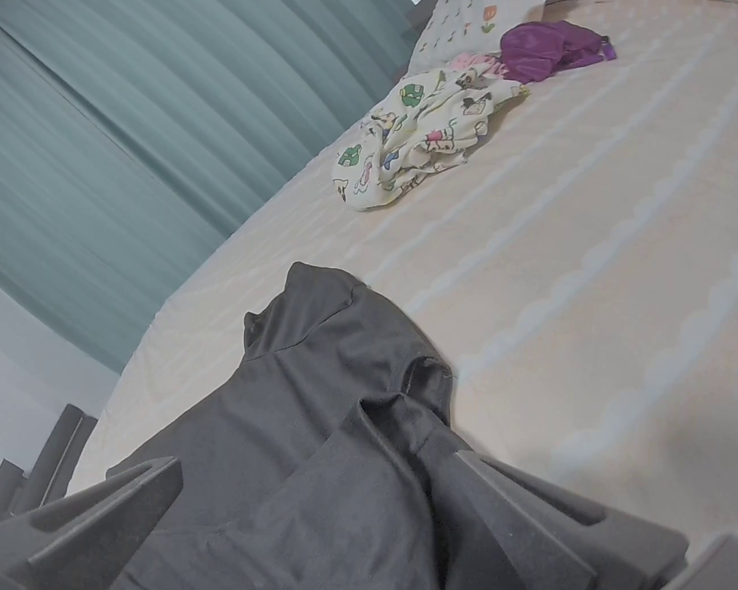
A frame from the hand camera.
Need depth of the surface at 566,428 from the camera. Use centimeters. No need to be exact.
12
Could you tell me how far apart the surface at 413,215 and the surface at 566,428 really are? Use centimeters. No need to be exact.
27
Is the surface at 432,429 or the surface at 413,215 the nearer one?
surface at 432,429
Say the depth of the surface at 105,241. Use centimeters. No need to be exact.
138
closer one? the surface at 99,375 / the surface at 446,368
surface at 446,368
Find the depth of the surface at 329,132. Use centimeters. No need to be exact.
145
